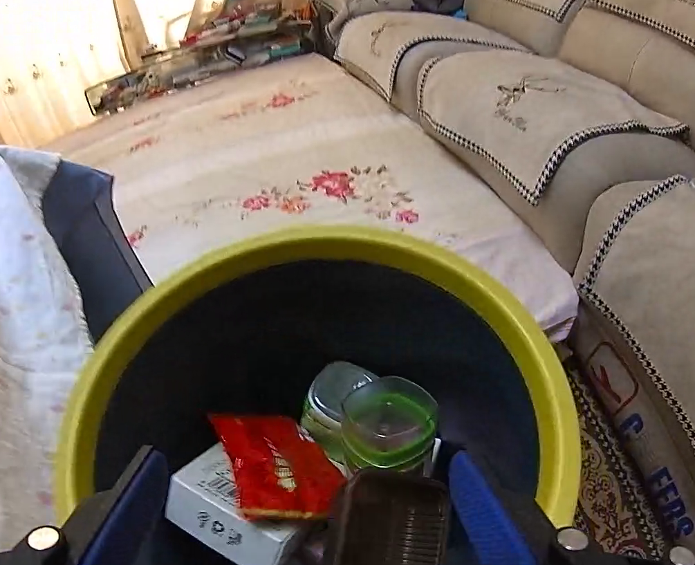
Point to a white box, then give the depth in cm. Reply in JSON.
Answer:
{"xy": [221, 514], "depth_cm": 18.4}

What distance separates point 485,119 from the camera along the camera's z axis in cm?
92.9

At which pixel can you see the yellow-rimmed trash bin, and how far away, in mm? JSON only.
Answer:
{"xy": [118, 338], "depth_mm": 195}

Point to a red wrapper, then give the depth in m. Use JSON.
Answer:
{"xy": [280, 467], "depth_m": 0.211}

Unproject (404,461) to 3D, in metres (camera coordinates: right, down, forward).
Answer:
(0.032, 0.094, 0.210)

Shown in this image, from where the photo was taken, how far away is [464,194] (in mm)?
1046

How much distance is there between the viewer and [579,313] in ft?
2.638

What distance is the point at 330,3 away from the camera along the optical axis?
167.3 centimetres

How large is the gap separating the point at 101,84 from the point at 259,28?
3.150 feet

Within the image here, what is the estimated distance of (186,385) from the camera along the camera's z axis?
0.765 feet

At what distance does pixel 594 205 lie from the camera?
691 millimetres

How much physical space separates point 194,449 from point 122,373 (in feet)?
0.258

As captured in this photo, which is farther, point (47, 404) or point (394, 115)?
point (394, 115)

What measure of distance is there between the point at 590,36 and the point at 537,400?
1451mm

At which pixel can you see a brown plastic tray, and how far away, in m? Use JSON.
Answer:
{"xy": [391, 539], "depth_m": 0.185}

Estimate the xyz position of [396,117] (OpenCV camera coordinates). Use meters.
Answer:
(0.176, -0.570, 1.388)

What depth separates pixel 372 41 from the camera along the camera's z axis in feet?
4.618

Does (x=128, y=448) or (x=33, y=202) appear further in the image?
(x=33, y=202)

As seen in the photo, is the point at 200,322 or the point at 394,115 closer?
the point at 200,322

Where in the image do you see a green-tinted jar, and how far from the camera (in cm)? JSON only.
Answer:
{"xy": [385, 424], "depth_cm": 22.3}

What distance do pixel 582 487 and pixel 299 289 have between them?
800mm

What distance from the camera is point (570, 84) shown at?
2.857 feet
